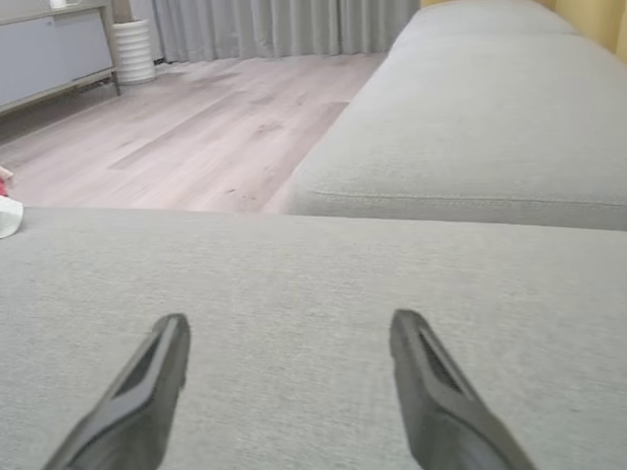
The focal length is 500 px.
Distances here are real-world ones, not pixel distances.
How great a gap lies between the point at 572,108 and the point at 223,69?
314.5 cm

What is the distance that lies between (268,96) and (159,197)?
4.254ft

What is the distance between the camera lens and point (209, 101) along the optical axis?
270.3 centimetres

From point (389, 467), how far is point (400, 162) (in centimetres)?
47.4

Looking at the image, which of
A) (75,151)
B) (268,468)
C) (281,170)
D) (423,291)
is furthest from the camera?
(75,151)

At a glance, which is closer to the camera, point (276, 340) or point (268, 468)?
point (268, 468)

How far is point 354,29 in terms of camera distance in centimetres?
363.9

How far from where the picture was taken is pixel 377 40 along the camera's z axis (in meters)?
3.624

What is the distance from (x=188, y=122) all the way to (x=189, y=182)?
806 millimetres

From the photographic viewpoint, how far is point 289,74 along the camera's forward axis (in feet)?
10.513

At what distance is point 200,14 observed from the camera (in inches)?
152.68

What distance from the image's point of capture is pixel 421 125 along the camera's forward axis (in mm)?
722

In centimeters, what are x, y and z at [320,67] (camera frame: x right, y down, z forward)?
(4.0, -106.0, 329.9)

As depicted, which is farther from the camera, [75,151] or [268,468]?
[75,151]

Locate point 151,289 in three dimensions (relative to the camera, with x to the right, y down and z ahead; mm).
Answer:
(-117, 39, 349)

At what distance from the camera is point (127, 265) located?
387 mm

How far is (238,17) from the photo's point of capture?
3812 mm

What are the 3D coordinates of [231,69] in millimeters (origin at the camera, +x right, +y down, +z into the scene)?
(-569, -1135, 3529)

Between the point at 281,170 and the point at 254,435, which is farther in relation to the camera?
the point at 281,170

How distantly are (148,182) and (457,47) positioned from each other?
1.026 meters

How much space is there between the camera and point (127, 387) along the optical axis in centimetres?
8.4

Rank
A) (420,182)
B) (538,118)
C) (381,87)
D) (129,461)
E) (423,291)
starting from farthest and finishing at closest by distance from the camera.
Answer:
(381,87) → (538,118) → (420,182) → (423,291) → (129,461)

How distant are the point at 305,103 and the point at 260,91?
41.5cm
